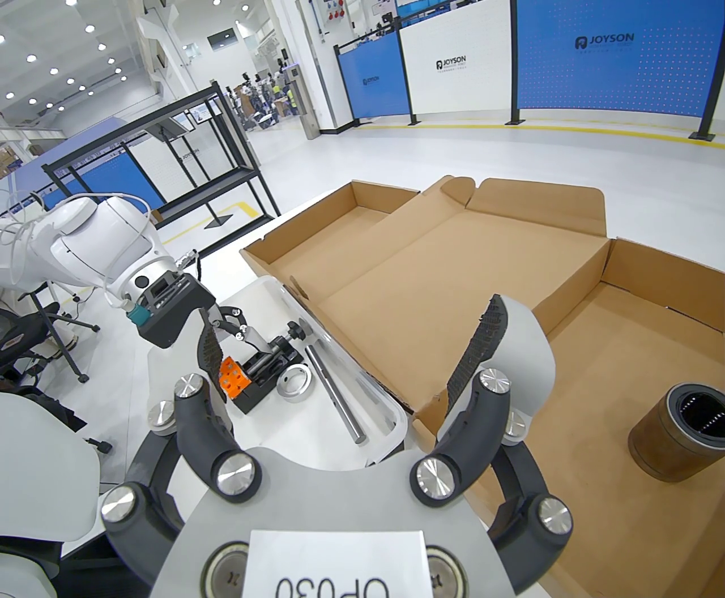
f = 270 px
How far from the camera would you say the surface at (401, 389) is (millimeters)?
258 mm, roughly.

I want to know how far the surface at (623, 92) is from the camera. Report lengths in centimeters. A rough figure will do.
Maybe 172 cm.

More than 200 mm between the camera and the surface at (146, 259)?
Yep.

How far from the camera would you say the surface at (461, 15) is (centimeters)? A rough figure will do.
Around 228 cm.

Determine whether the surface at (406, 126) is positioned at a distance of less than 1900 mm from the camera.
Nope.

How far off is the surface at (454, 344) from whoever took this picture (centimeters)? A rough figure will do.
Around 27 cm.

